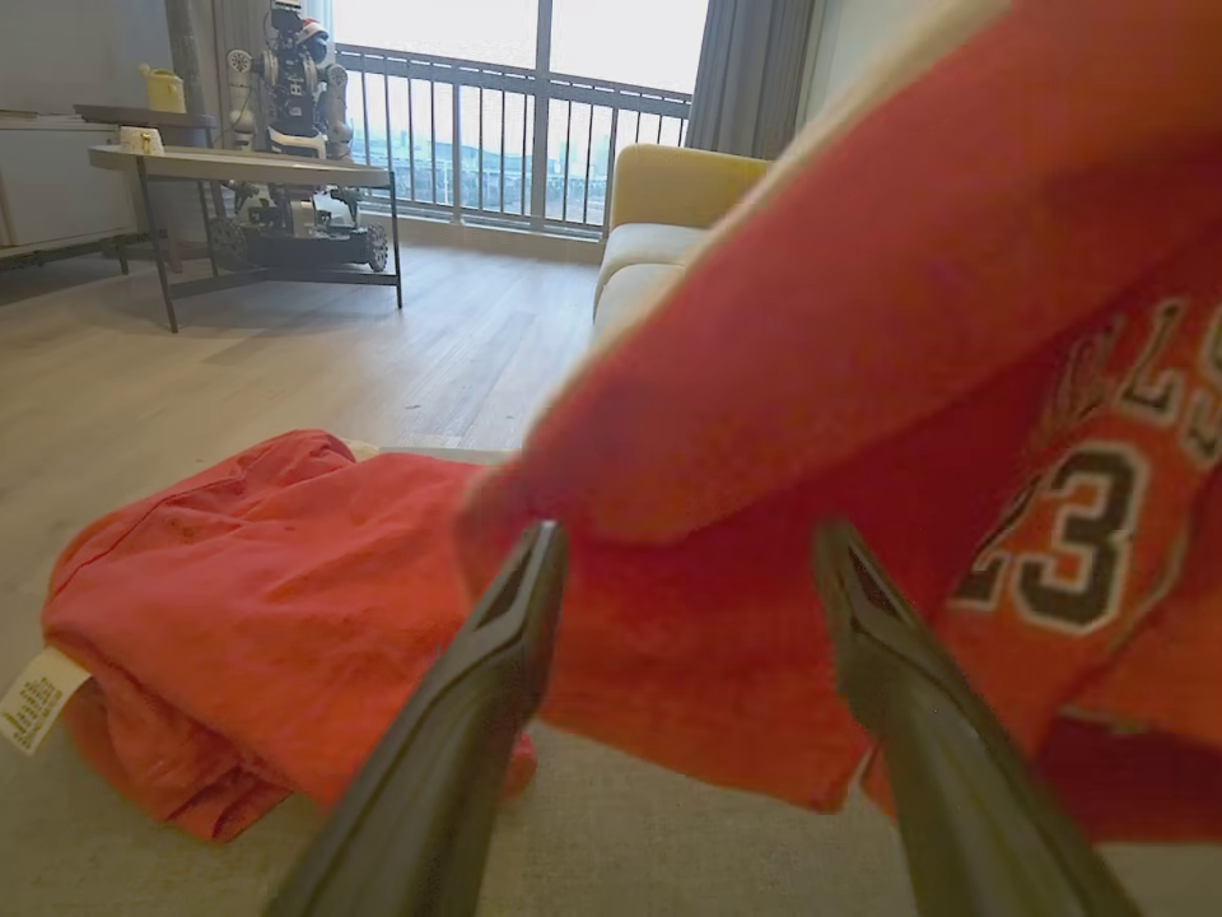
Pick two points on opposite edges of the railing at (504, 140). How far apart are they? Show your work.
Actual span ~ 73.7 cm
Edge pixels: (494, 222), (514, 68)
Apparent span = sqrt((514 - 494)**2 + (222 - 68)**2) = 155 px
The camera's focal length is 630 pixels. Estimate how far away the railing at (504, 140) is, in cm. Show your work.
Distance = focal length * actual span / apparent span = 630 * 73.7 / 155 = 299.6 cm
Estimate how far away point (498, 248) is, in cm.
322.0
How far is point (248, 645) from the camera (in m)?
0.217
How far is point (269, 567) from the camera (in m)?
0.253
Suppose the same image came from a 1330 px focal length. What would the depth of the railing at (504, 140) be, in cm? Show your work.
Distance = focal length * actual span / apparent span = 1330 * 73.7 / 155 = 632.4 cm
